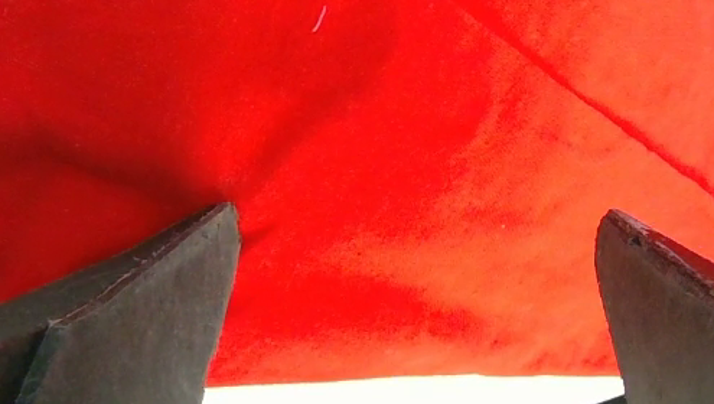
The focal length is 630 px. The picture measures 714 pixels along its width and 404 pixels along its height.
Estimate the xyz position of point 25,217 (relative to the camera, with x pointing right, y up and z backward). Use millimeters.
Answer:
(-64, -3, -127)

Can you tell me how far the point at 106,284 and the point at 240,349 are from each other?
78mm

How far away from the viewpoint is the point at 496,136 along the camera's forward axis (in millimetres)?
190

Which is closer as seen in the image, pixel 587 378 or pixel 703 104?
pixel 703 104

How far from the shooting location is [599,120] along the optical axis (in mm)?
225

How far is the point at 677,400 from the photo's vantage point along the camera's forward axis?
102mm

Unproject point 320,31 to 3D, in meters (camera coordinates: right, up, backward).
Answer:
(-0.008, 0.040, -0.143)

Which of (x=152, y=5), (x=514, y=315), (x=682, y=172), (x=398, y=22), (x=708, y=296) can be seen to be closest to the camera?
(x=708, y=296)

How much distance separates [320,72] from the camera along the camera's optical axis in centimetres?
14.8

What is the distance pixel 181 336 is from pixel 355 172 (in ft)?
0.208

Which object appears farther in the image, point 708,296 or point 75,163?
point 75,163

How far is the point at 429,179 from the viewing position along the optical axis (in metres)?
0.181

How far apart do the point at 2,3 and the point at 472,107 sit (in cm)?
11.8

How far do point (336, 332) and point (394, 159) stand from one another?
0.187 ft

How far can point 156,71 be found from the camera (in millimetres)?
127

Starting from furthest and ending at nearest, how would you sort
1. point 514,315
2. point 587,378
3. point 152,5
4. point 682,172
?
point 587,378 > point 682,172 > point 514,315 > point 152,5

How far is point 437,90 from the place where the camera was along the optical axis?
0.552 feet

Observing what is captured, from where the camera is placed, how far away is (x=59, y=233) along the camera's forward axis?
0.132 meters

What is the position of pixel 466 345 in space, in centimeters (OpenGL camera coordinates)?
(4.1, -5.3, -23.5)

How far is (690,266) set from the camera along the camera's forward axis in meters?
0.102

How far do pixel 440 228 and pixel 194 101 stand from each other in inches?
3.57

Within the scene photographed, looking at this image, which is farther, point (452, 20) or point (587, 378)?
point (587, 378)

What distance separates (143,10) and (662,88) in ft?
0.669
